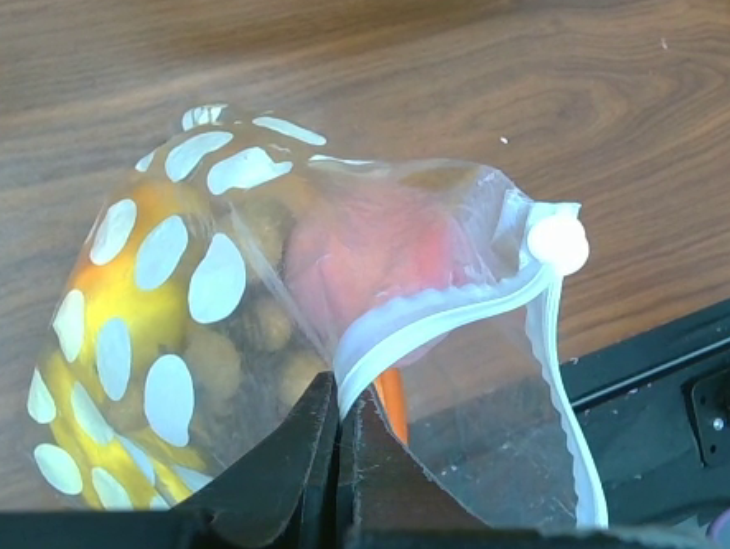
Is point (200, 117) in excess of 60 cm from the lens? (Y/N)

N

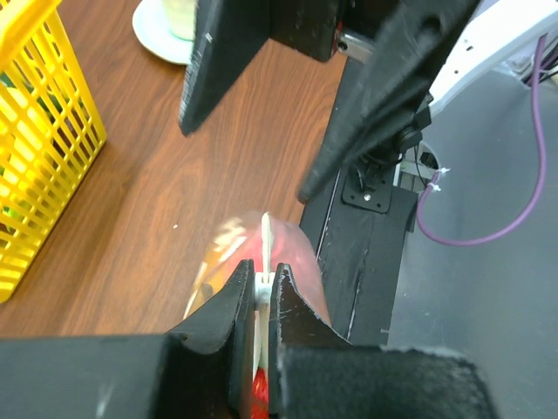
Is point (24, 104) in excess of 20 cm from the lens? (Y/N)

Y

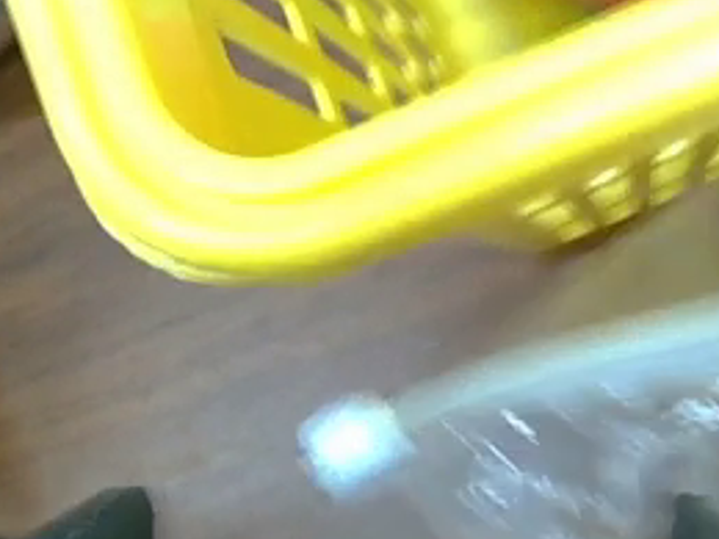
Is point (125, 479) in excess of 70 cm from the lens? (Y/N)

N

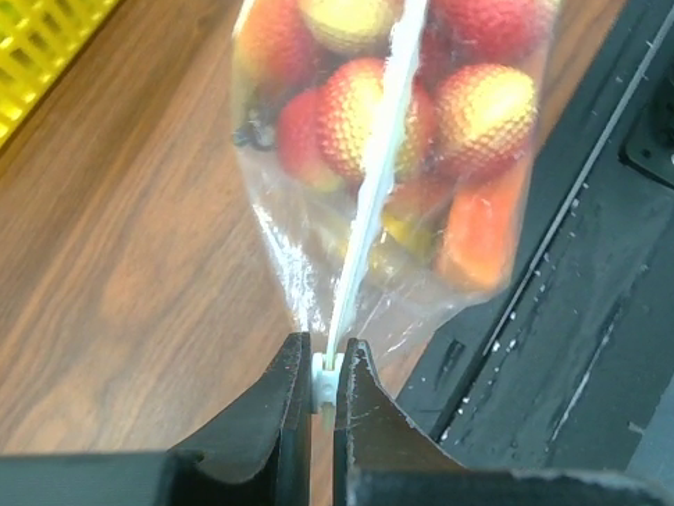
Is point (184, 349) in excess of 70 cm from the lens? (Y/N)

N

